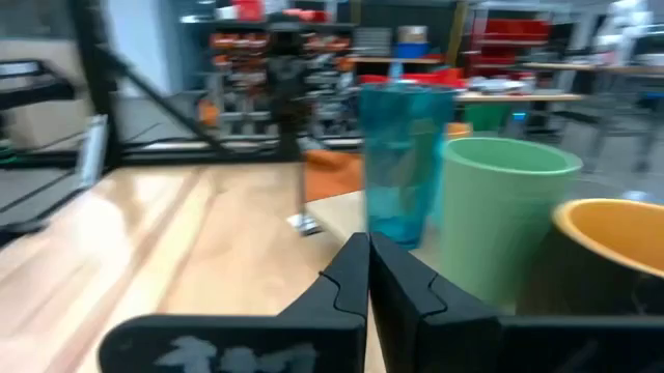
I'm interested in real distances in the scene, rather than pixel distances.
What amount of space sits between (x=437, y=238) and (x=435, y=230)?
17 millimetres

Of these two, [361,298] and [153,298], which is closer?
[361,298]

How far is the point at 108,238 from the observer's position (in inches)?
17.34

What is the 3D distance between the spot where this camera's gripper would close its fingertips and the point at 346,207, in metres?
0.33

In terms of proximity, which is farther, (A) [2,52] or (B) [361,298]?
(A) [2,52]

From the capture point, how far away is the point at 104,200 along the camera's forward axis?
21.57 inches

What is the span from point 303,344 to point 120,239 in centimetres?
49.5

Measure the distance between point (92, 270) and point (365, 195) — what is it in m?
0.32

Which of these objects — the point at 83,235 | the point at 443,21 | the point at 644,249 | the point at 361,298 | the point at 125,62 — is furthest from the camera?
the point at 443,21

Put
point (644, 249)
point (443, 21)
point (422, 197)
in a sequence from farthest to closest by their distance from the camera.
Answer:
point (443, 21) → point (422, 197) → point (644, 249)

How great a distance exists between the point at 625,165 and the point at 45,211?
15.133 ft

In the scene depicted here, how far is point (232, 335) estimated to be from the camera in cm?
3.5

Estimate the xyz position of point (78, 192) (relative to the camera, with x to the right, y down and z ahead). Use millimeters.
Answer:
(-442, 5, 576)

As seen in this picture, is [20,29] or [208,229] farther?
[20,29]

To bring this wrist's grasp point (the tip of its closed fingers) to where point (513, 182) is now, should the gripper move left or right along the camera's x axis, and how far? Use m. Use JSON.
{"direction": "right", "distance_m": 0.099}

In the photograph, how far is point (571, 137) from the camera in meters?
4.29

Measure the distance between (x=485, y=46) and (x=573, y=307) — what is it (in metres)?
5.49

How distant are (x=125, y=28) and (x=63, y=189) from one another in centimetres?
536.1

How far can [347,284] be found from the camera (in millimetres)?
69

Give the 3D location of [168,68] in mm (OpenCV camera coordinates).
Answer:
(-2459, -1800, 4977)

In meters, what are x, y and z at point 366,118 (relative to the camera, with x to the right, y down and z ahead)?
(0.030, -0.062, 0.297)

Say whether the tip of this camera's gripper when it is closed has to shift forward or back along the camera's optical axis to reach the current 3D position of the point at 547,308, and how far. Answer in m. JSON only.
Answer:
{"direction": "forward", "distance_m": 0.063}

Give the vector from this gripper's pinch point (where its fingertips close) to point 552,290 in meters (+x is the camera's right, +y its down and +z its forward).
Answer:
(0.101, 0.033, 0.060)

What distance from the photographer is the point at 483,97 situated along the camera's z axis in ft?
8.25

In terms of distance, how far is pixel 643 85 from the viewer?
360.2cm

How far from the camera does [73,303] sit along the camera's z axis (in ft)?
1.09

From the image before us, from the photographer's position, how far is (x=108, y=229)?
462mm
